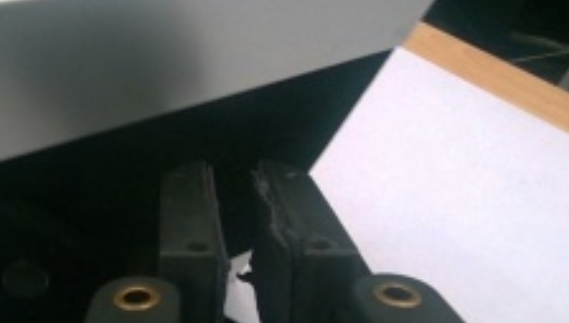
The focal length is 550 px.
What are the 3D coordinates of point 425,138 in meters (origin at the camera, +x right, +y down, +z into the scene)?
(0.076, -0.013, 0.326)

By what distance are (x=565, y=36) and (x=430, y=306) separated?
1.96m

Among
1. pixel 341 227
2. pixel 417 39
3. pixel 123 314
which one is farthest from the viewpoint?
pixel 417 39

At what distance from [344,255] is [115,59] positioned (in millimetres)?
51

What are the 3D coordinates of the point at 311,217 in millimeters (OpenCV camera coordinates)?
(4, 9, 88)

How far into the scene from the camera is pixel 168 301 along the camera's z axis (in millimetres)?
67

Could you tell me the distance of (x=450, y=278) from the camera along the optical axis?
0.25 m

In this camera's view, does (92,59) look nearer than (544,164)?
Yes

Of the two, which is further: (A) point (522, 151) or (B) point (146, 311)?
(A) point (522, 151)

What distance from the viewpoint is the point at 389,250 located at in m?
0.26

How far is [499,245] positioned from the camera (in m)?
0.28

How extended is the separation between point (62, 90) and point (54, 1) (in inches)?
0.74

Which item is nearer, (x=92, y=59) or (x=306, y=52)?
(x=92, y=59)

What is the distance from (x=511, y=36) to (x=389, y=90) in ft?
5.59

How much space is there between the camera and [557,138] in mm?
356

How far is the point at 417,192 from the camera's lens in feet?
0.96

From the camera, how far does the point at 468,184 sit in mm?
306

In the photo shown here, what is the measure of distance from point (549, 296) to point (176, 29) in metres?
0.23

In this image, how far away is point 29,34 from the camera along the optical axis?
3.05 inches

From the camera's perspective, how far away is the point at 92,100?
0.10 meters

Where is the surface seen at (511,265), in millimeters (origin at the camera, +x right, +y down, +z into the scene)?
(100, 47, 269)

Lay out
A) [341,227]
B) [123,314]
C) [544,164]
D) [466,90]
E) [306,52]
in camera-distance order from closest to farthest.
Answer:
[123,314]
[341,227]
[306,52]
[544,164]
[466,90]
